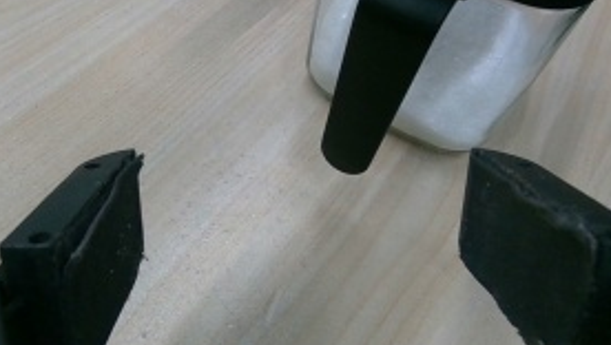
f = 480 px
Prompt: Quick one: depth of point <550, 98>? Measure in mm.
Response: 200

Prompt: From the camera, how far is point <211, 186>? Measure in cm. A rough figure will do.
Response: 16

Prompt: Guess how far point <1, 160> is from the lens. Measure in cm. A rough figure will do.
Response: 15

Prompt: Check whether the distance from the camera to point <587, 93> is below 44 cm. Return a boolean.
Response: true

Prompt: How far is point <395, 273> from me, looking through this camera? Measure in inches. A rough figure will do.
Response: 6

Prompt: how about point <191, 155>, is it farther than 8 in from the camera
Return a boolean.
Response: false

